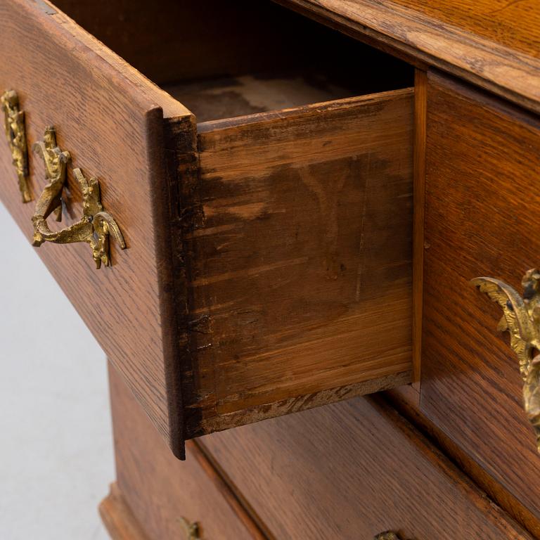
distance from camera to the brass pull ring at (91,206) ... 29 in.
